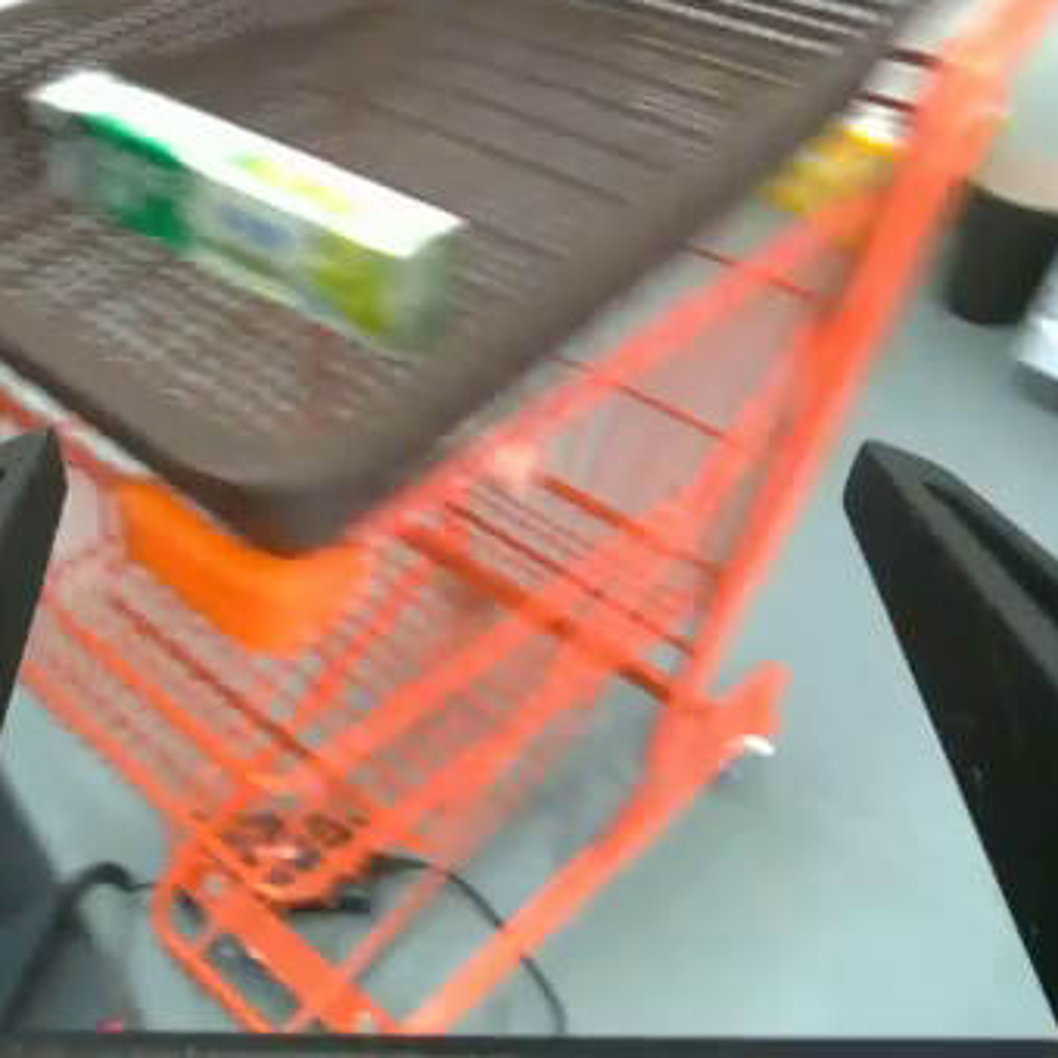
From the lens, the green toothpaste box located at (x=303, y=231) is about 39.9 cm away.
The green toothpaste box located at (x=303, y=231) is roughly 5.8 cm across.
